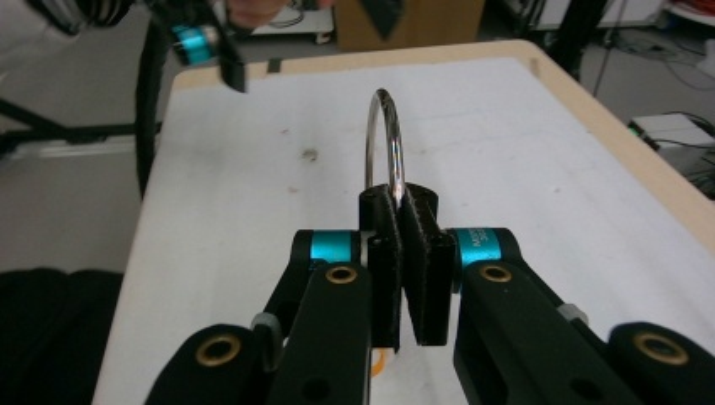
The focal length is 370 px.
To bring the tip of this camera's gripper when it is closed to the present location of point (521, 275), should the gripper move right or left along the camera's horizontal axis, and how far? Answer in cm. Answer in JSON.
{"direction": "right", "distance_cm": 2.3}

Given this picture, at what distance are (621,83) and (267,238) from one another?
2.112 meters

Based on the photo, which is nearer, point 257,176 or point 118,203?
point 257,176

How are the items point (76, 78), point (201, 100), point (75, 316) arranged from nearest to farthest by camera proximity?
point (75, 316)
point (201, 100)
point (76, 78)

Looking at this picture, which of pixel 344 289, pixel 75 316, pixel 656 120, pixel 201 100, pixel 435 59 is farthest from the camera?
pixel 656 120

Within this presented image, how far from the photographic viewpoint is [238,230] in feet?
1.106

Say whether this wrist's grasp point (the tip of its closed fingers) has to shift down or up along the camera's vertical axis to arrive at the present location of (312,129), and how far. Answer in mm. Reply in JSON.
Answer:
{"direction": "up", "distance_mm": 94}

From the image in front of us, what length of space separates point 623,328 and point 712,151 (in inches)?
67.21

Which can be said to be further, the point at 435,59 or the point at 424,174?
the point at 435,59

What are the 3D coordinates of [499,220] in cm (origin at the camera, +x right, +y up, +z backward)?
(13.5, -1.7, -34.7)

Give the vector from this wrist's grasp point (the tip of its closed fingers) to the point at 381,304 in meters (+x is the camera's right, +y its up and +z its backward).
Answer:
(-0.003, -0.017, 0.027)

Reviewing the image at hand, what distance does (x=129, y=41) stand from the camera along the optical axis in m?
2.059

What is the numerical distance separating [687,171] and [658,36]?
133.2cm

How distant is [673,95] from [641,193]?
1.879 metres

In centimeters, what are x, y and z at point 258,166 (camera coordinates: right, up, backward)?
(-10.6, 3.9, -39.6)

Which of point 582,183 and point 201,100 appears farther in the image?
point 201,100

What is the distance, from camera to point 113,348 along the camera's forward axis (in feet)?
0.866

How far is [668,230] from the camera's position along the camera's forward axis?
1.115 ft

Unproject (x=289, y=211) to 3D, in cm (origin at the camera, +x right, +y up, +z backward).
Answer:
(-6.5, -0.9, -35.3)

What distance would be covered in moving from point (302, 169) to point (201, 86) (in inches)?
9.16

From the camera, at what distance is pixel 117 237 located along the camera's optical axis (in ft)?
3.641

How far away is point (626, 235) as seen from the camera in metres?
0.336

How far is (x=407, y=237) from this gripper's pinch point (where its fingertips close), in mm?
17

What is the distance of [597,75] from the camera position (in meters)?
1.838

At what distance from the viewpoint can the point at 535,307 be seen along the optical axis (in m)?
0.061

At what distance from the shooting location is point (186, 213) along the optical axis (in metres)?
0.352

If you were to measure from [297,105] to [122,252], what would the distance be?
902 millimetres
